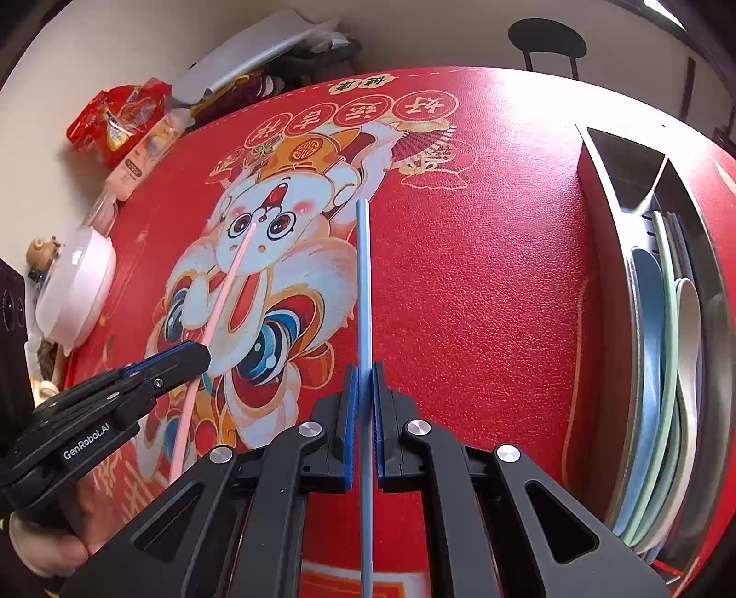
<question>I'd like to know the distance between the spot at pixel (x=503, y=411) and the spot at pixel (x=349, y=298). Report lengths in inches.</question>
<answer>4.2</answer>
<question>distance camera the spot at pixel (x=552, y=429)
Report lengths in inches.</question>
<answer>4.1</answer>
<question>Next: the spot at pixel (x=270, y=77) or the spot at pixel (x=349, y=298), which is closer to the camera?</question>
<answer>spot at pixel (x=349, y=298)</answer>
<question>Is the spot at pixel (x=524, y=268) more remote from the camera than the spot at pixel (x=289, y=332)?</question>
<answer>no</answer>
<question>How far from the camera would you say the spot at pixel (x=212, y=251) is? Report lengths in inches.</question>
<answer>9.3</answer>
